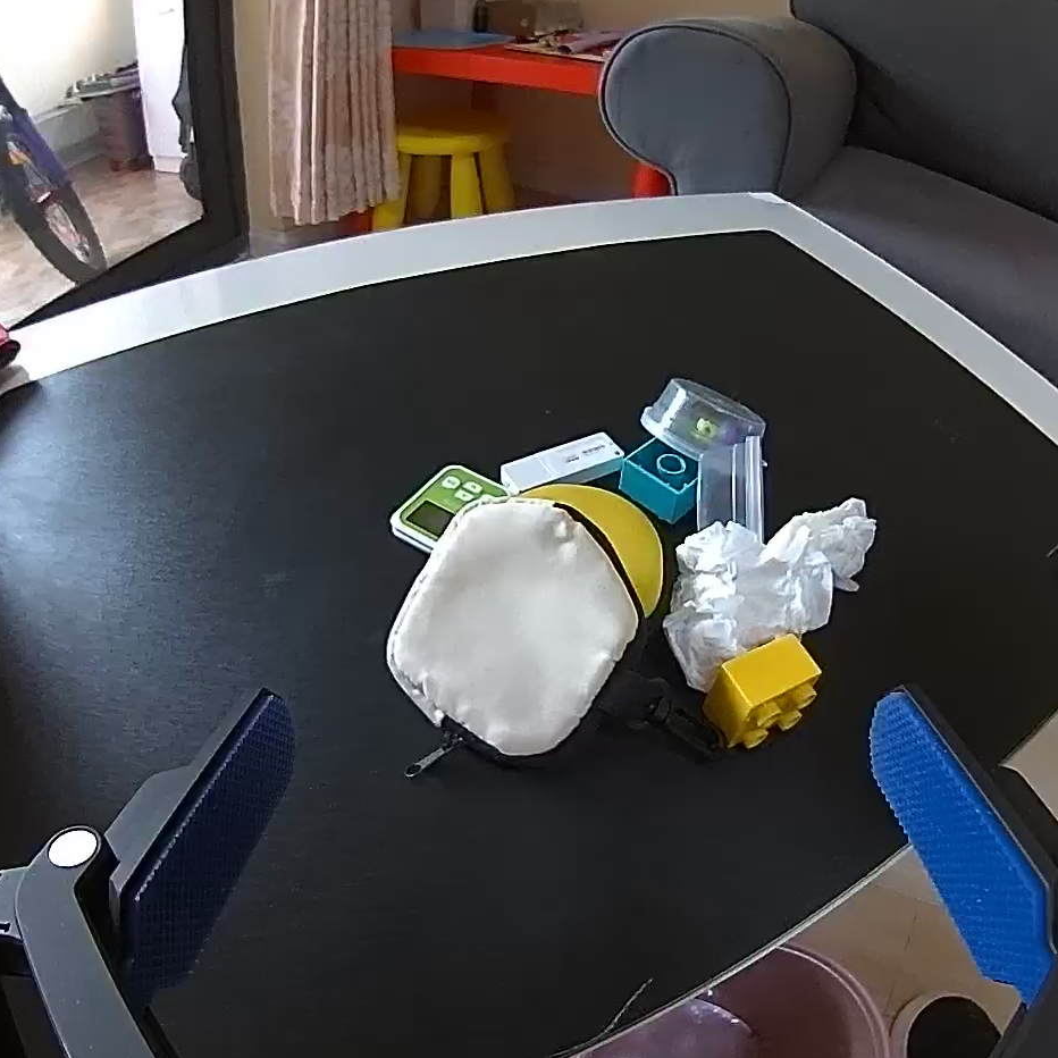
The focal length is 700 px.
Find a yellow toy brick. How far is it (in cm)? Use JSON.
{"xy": [766, 687], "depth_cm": 21.9}
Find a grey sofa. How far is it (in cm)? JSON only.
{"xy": [1008, 111], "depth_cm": 85.1}
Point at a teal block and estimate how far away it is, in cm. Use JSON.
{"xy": [668, 477], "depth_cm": 30.5}
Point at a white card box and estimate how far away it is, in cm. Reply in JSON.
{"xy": [564, 460], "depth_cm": 32.2}
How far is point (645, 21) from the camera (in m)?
1.314
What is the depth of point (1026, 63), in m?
0.783
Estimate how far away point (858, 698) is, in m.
0.252
